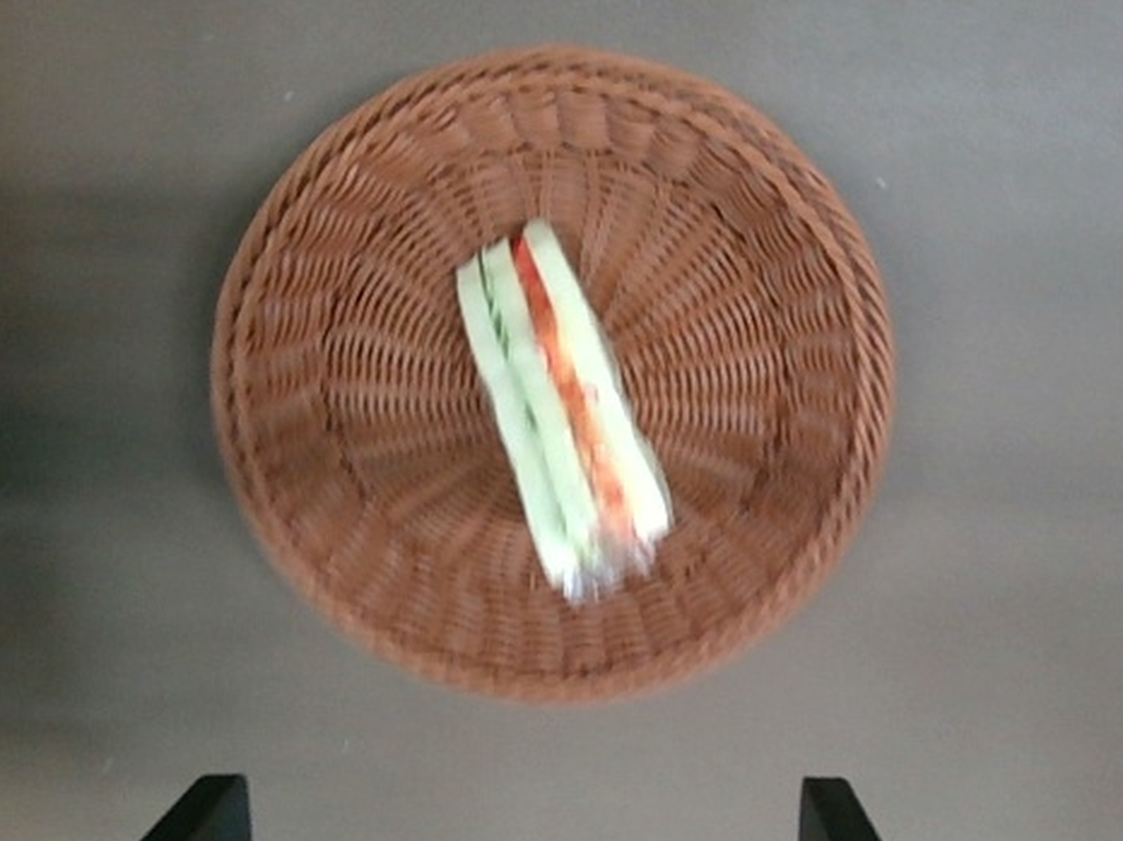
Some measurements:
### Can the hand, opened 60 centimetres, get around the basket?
yes

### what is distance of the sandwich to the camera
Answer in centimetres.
37 centimetres

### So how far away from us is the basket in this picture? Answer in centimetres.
39 centimetres

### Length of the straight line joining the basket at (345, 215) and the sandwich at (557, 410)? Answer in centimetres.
13 centimetres

